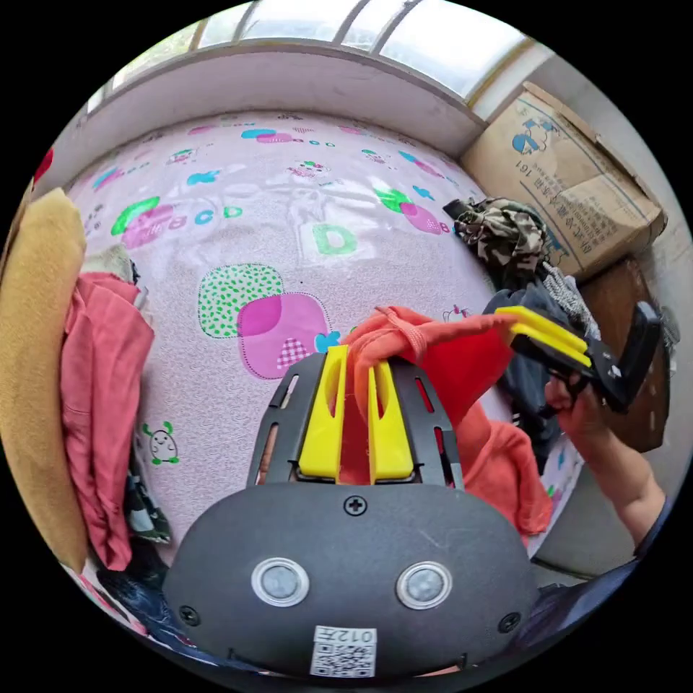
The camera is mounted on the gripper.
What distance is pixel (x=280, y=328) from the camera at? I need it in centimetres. Relative to the camera, pixel (x=280, y=328) sits at a depth of 30.0 centimetres.
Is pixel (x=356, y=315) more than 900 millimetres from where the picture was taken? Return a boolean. False
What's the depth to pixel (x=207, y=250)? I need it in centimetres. In this image, the depth of pixel (x=207, y=250) is roughly 29.2 centimetres.
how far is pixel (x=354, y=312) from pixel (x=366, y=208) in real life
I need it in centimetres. The Euclidean distance from pixel (x=366, y=208) to pixel (x=354, y=312) measures 31.9 centimetres.
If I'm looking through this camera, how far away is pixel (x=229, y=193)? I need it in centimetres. The depth of pixel (x=229, y=193) is 34.0 centimetres.
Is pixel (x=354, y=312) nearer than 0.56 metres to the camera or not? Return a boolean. True
